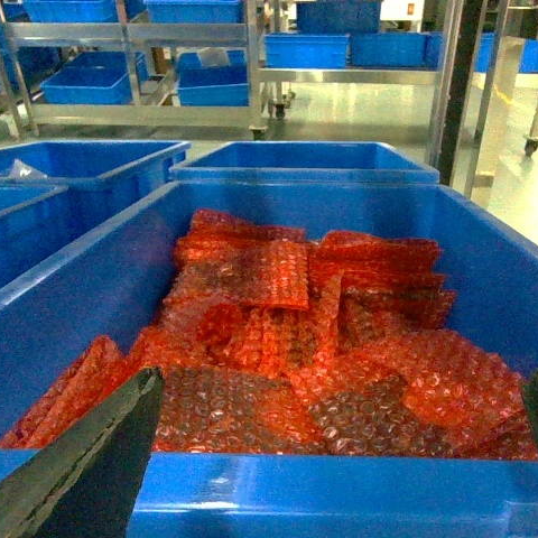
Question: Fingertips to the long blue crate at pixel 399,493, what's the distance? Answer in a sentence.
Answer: From the fingertips, the distance to the long blue crate at pixel 399,493 comes to 4.9 cm.

